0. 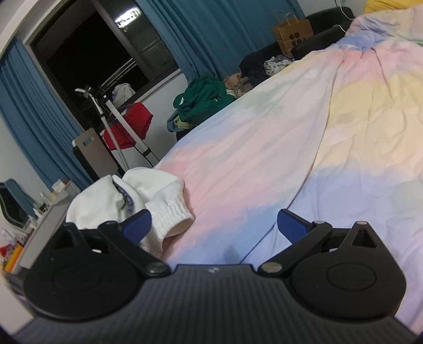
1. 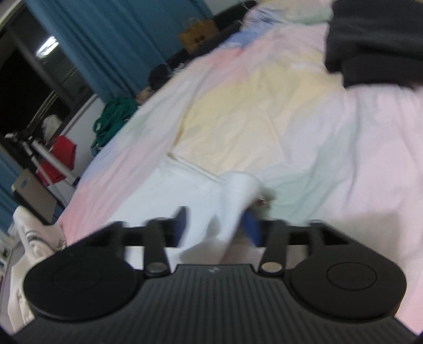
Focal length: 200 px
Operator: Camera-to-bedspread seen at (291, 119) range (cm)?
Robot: ~25.5cm
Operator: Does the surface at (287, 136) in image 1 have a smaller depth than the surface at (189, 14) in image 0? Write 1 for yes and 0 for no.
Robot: 1
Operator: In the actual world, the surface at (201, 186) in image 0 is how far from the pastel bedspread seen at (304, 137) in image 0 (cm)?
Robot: ~20.5cm
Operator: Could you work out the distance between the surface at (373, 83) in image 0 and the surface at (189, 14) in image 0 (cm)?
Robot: ~146.8cm
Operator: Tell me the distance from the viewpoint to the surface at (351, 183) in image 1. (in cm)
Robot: ~16.1cm
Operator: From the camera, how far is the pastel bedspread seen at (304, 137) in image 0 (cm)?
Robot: ~31.4cm
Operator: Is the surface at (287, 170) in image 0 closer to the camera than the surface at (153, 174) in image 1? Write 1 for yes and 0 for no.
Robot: 1
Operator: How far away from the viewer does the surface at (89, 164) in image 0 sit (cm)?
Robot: ~99.3cm
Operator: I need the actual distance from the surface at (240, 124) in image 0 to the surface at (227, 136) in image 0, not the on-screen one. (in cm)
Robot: ~4.6cm
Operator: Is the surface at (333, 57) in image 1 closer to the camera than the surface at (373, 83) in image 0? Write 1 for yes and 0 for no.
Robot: 1
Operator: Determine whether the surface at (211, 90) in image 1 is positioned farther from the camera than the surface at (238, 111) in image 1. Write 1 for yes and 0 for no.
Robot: 1
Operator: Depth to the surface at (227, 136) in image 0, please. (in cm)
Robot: ~44.9cm
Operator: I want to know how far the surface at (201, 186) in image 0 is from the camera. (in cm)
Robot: ~37.0cm
